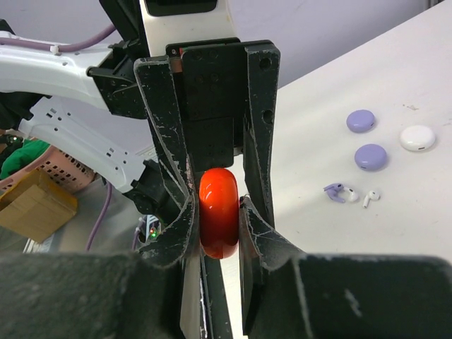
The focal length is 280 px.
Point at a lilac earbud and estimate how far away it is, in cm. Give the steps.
Location: (332, 190)
Edge pixels: (333, 184), (335, 201)
Size in pixels = sqrt((335 - 333)^2 + (201 - 184)^2) = 17 px
Real size ≈ 2.9 cm
Distance = focal length * real size / size in pixels = 280 * 2.9 / 17 = 47.8 cm
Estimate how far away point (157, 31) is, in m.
0.167
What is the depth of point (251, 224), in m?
0.102
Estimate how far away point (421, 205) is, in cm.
39.4
